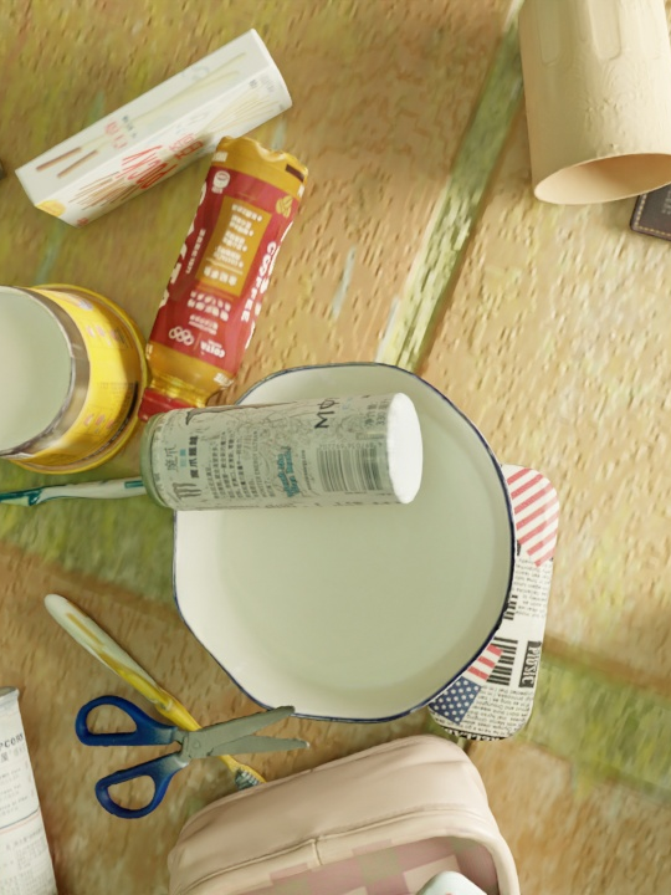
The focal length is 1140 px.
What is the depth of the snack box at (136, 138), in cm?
66.8
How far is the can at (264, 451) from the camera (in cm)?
61.6
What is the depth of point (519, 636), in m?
0.643
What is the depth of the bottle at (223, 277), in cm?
67.8
